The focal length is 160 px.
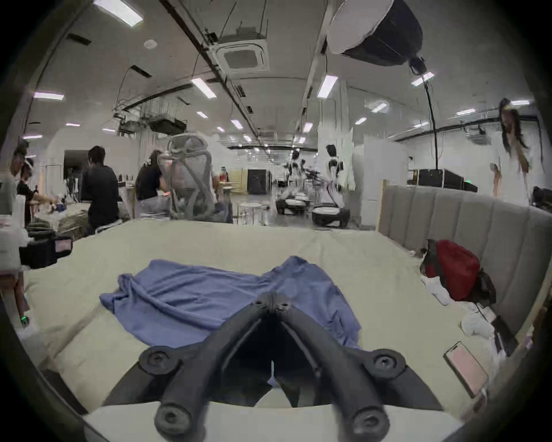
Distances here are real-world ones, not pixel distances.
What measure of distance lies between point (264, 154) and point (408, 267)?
7.50 meters

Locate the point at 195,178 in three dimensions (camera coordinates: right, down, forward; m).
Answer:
(-0.639, -0.340, 1.175)

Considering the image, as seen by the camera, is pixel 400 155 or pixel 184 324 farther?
pixel 400 155

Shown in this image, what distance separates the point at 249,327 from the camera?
0.227 ft

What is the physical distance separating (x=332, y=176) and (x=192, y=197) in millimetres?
2309

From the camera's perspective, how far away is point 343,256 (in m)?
0.65

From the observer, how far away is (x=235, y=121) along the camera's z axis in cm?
644.3

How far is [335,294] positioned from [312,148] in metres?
7.46

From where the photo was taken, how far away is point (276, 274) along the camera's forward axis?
18.87 inches

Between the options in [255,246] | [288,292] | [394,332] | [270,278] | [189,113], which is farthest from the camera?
[189,113]

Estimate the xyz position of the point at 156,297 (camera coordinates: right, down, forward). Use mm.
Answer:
(-319, 202, 331)

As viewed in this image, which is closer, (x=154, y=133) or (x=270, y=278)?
(x=270, y=278)

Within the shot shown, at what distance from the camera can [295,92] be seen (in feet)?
17.10

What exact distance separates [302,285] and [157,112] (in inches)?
329.82

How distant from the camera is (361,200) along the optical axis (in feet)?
9.31

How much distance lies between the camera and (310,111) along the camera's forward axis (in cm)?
584.6

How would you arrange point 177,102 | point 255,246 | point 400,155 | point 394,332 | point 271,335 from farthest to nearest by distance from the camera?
1. point 177,102
2. point 400,155
3. point 255,246
4. point 394,332
5. point 271,335

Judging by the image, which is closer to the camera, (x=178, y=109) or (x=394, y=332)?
(x=394, y=332)

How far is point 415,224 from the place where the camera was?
0.65 m

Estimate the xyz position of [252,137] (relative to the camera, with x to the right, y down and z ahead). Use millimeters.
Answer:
(-1109, -4045, 7167)

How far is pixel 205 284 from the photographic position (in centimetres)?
42.5

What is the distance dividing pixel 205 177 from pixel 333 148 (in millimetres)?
2434

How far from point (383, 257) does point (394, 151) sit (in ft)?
9.55
